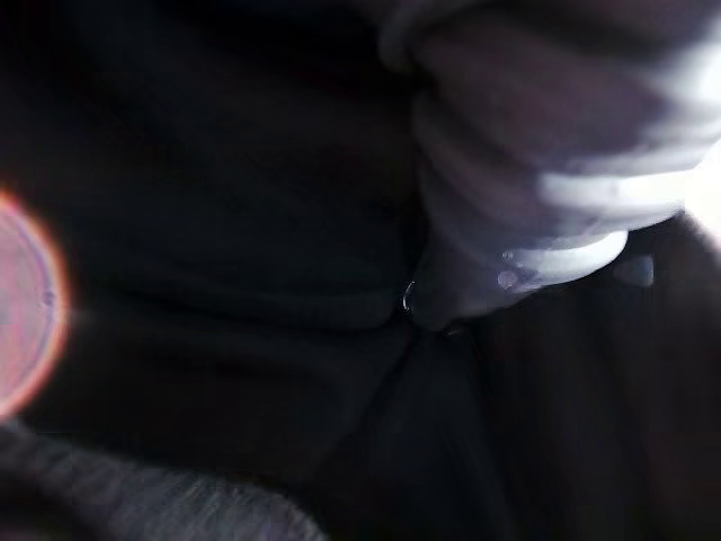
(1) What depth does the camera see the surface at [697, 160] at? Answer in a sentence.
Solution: Relative to the camera, the surface at [697, 160] sits at a depth of 66mm.
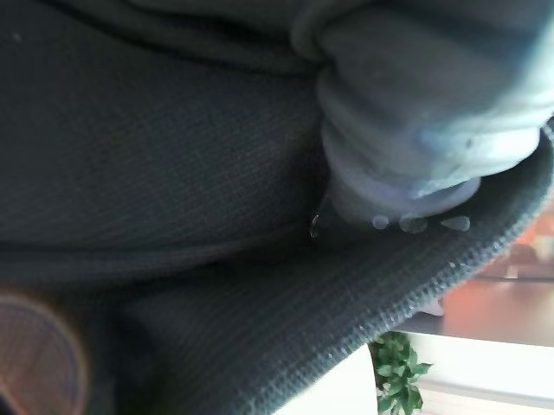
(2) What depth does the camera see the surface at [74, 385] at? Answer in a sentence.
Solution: Relative to the camera, the surface at [74, 385] sits at a depth of 66mm.
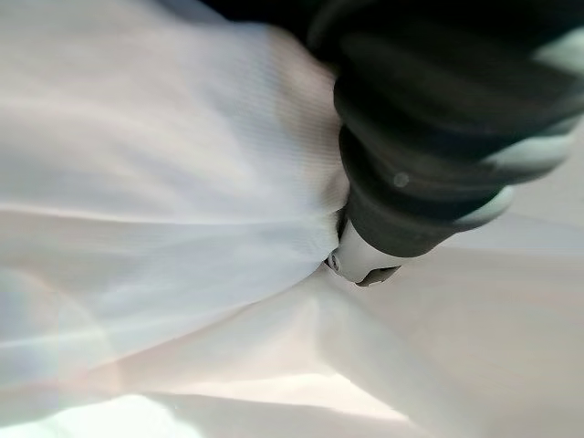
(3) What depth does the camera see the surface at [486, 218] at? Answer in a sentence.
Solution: Relative to the camera, the surface at [486, 218] sits at a depth of 94mm.
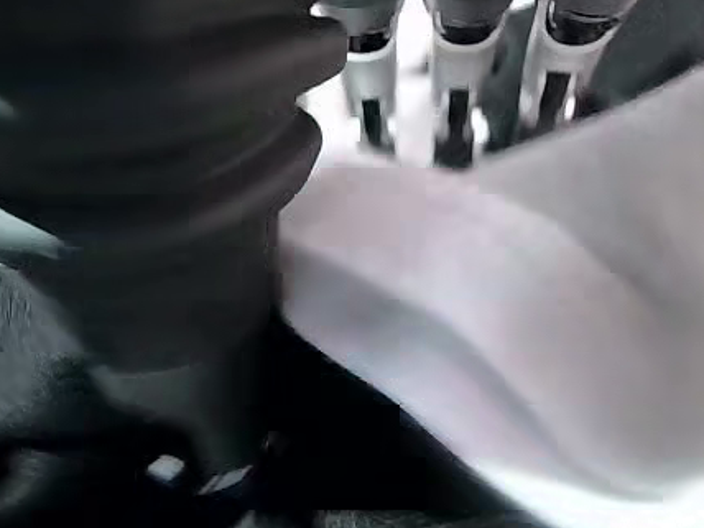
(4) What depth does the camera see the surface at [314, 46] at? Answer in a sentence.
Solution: Relative to the camera, the surface at [314, 46] sits at a depth of 65mm.
